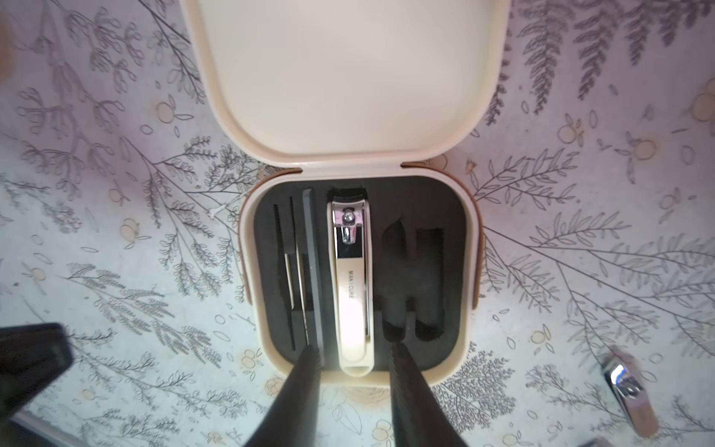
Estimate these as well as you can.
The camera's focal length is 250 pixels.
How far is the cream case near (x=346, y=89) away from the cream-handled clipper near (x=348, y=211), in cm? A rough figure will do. 5 cm
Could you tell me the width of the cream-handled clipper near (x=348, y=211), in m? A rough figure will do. 0.02 m
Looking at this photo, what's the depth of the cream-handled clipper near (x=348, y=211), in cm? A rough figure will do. 11 cm
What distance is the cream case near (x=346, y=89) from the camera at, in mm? 88 mm
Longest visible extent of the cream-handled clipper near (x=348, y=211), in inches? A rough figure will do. 4 in
